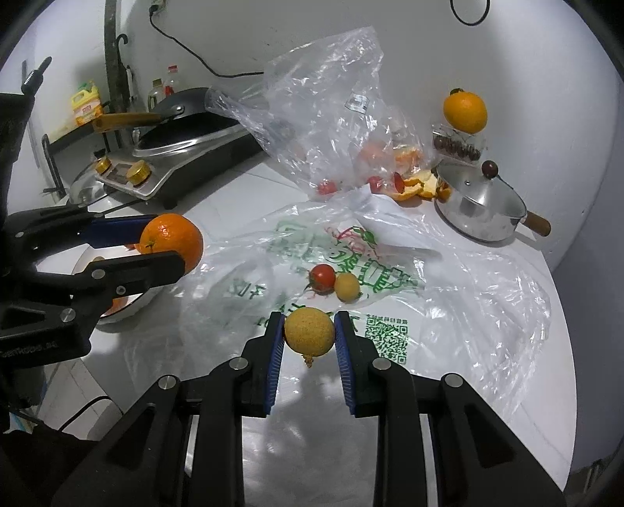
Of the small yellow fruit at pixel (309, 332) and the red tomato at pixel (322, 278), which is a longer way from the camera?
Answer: red tomato
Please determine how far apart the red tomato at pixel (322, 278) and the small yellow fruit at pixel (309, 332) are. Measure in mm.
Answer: 119
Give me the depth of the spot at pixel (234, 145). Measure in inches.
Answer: 16.1
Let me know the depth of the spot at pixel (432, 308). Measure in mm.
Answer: 212
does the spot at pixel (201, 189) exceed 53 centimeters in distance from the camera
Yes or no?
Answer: no
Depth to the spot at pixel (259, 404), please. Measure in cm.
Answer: 6.5
